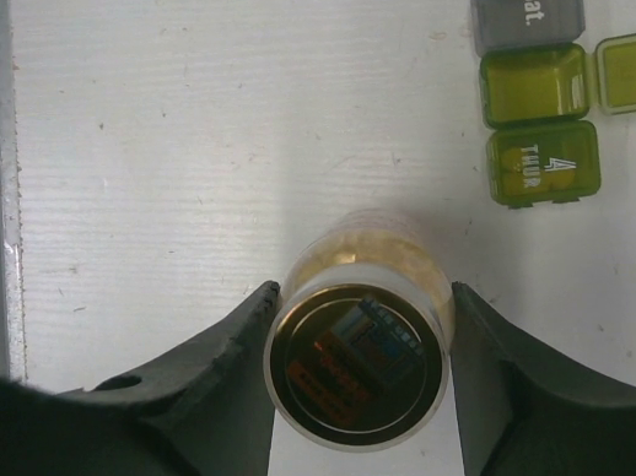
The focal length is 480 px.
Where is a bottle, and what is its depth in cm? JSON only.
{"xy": [364, 325], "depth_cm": 10.4}
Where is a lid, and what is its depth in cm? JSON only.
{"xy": [538, 163], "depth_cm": 17.7}
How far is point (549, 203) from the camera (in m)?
0.202
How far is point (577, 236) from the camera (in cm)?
20.2
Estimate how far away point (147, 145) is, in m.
0.210
